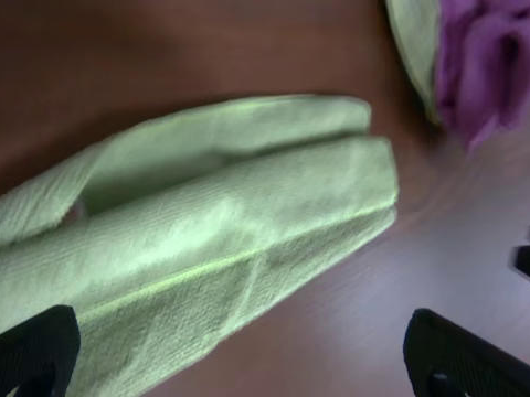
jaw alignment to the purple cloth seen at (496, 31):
0.213 m right and 0.068 m up
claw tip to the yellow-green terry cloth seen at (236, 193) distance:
0.116 m
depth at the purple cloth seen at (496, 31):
0.293 m
